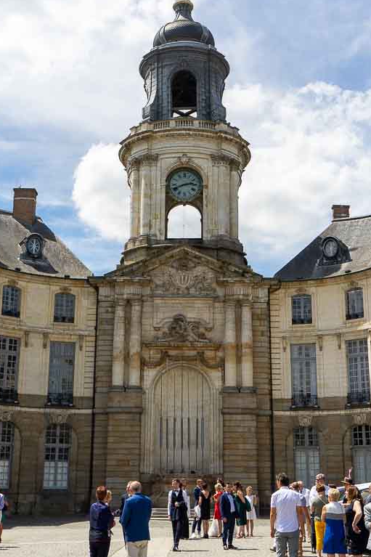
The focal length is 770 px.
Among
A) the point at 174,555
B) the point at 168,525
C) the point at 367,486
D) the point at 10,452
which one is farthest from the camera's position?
the point at 10,452

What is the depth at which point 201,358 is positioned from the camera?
34.2 meters

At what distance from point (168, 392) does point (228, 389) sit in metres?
2.76

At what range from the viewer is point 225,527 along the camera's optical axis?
1875cm

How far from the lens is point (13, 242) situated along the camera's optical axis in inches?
1464

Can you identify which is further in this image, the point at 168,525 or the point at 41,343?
the point at 41,343

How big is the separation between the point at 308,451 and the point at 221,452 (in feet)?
13.3

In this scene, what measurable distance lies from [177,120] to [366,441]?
17.7m

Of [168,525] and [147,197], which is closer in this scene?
[168,525]

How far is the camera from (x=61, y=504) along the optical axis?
3338 centimetres

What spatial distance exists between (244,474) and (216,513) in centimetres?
1094

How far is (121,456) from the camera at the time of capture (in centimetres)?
3267

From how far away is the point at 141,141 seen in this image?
38.7 m

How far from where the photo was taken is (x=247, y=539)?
70.5 ft

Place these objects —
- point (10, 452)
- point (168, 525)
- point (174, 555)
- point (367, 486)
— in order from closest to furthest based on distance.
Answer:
1. point (174, 555)
2. point (367, 486)
3. point (168, 525)
4. point (10, 452)

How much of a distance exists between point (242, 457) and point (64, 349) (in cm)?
941

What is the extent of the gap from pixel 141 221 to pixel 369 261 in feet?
36.5

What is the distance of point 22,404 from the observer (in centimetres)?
3404

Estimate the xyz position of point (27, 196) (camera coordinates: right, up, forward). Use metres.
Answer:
(-8.21, 4.26, 39.97)

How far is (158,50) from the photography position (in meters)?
39.8

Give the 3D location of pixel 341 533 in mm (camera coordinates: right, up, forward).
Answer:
(2479, -4046, 12342)

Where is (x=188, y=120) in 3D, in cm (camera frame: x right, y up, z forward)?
(14, 788, 3828)
